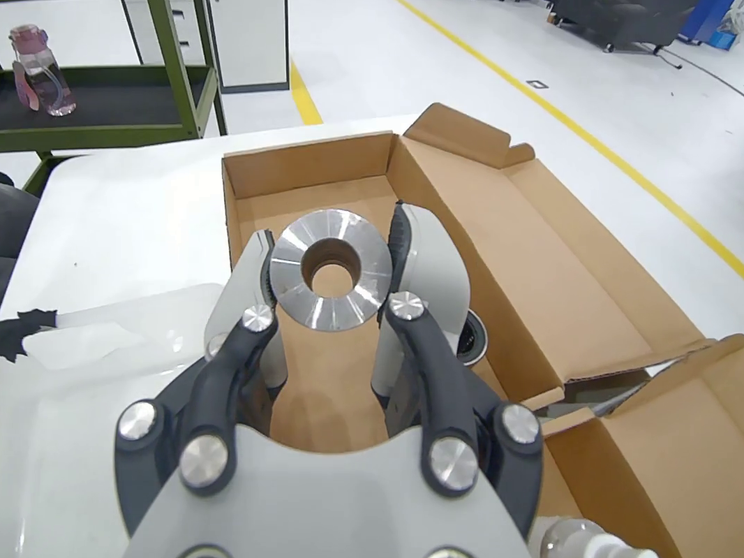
With equal real widths, which would appear narrower in the image: the bottle at (x=43, y=72) or the cylindrical bearing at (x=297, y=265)?
=> the bottle
If you subtract the horizontal image position of the cylindrical bearing from that of the bottle at (x=43, y=72), measured from the left edge, is the result positive?
=> no
A shout from the camera bounces off each object. Which of the cylindrical bearing or the bottle at (x=43, y=72) sends its echo back slower?
=> the bottle
